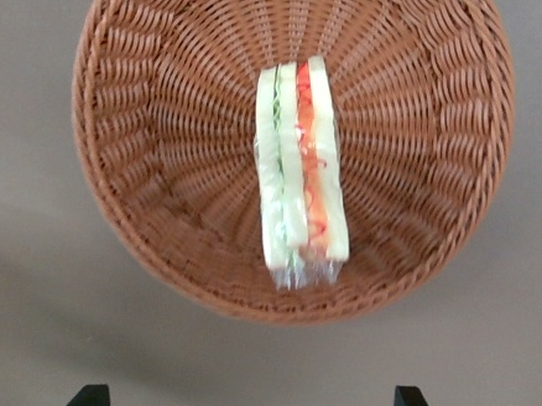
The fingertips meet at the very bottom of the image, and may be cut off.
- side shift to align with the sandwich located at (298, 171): Right by 17 millimeters
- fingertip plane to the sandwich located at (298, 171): 141 millimeters
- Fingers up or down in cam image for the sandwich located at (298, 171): Up
